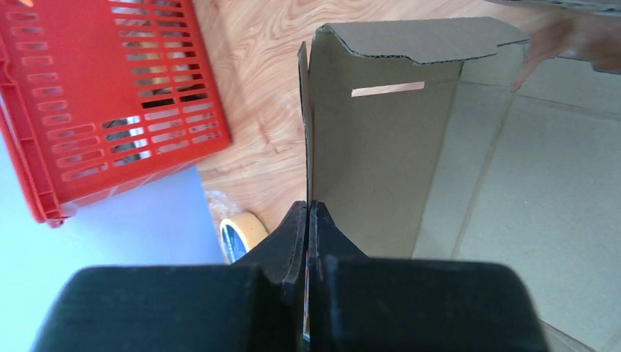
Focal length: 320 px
> Tell me how far into the scene the spot at pixel (234, 92) sits, measured from the camera. No need to be exact.
427 mm.
> Please tell me the depth of the spot at pixel (179, 86) as seen from the camera. No need to be exact.
424 mm.
> Can you estimate how far the spot at pixel (551, 226) is from the cardboard panel located at (381, 140)? No need to be exact.
100 mm.
